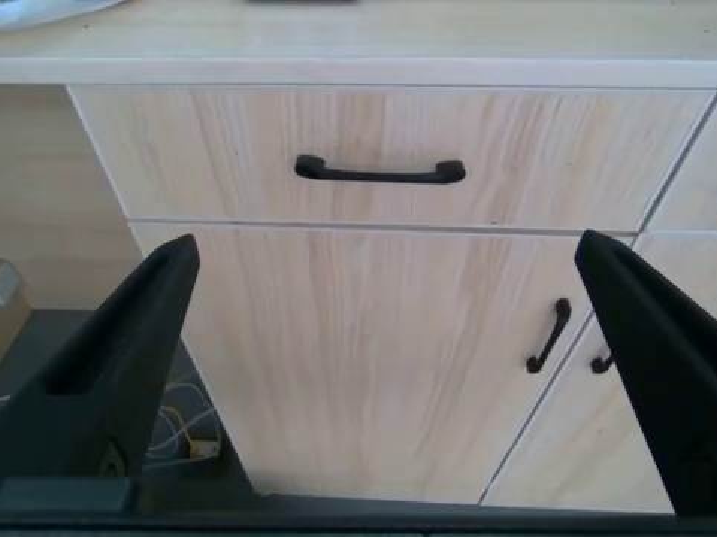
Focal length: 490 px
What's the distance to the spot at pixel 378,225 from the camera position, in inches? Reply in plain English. Relative to the camera, the spot at pixel 378,225 sits at a depth of 17.9 inches.
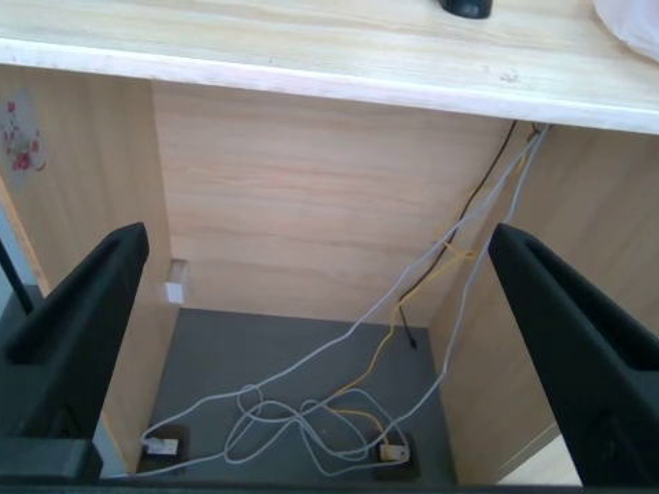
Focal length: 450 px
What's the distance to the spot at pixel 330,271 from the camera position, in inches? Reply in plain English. Relative to the camera, the spot at pixel 330,271 sits at a depth of 48.4 inches.
